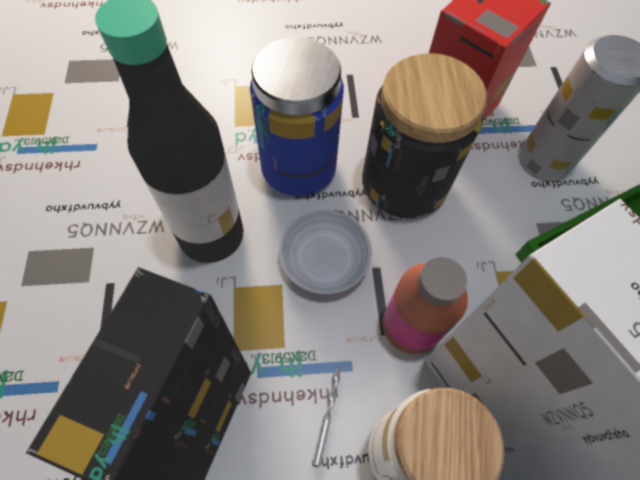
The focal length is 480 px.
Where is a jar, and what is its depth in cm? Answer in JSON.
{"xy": [297, 114], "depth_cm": 35.6}
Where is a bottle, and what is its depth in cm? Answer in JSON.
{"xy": [426, 305], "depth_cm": 32.2}
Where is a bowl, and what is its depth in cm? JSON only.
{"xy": [325, 252], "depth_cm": 43.0}
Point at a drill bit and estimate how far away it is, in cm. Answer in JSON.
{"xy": [326, 420], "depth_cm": 36.5}
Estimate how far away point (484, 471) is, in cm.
24.9
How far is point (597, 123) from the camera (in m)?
0.397
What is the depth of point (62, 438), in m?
0.192
